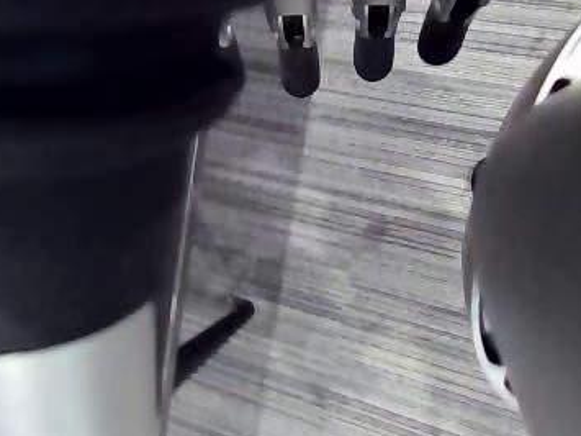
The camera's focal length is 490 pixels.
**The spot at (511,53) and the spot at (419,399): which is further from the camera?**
Looks like the spot at (419,399).

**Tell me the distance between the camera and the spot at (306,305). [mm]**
Its depth is about 735 mm.

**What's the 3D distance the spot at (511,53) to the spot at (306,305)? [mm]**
The distance is about 435 mm.

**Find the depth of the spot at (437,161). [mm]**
Around 621 mm.

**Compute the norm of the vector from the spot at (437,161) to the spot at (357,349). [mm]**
~289 mm

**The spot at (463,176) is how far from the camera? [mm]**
About 610 mm from the camera.

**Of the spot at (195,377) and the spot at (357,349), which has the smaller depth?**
The spot at (357,349) is the nearer one.

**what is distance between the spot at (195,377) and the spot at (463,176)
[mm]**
That's roughly 535 mm.

